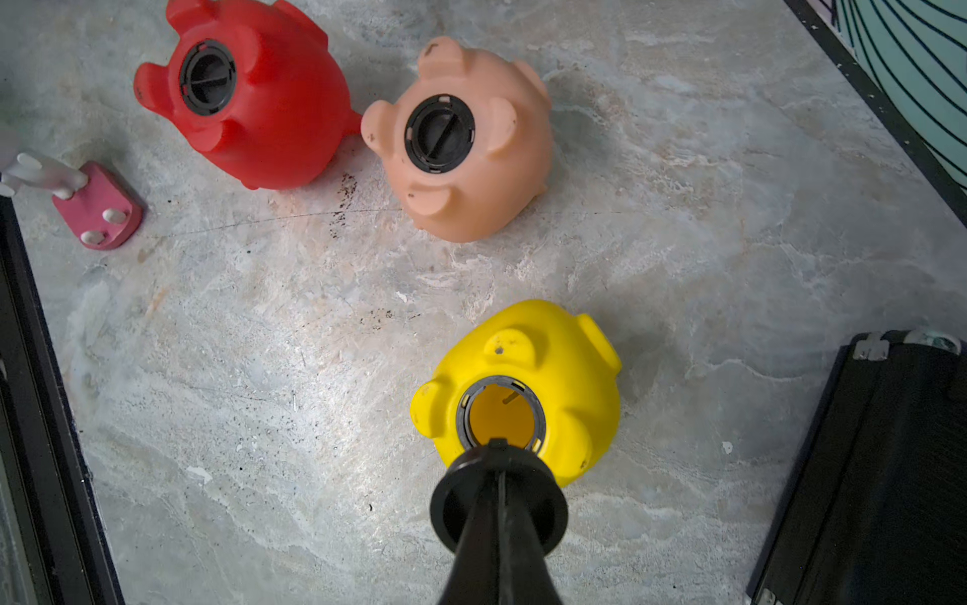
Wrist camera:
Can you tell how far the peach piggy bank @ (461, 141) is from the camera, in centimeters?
20.3 cm

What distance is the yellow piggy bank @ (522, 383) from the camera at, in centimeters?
17.8 cm

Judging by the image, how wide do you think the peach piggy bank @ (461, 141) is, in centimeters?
11.4 cm

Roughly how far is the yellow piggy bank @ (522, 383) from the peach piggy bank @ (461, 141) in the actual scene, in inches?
5.3 in

